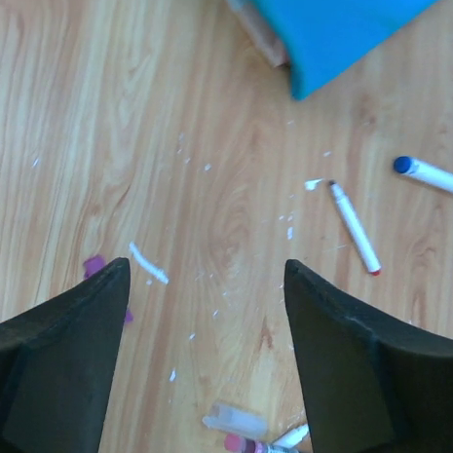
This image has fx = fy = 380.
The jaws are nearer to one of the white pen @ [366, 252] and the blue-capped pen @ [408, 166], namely the white pen.
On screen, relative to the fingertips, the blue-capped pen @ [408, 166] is higher.
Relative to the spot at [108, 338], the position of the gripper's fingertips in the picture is higher.
